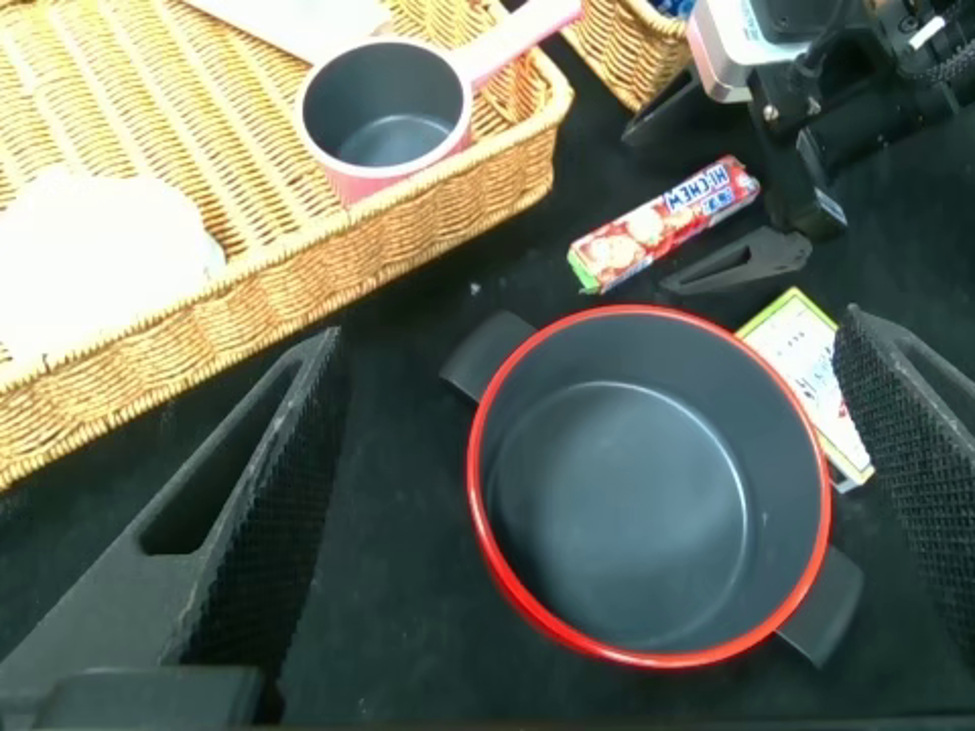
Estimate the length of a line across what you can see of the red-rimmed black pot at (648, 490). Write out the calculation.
Actual span: about 14.5 cm
Edges: (645, 308), (657, 667)
Span in pixels = sqrt((657 - 645)^2 + (667 - 308)^2) = 359 px
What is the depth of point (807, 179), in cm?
30.1
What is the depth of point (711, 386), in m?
0.314
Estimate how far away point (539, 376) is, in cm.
30.6
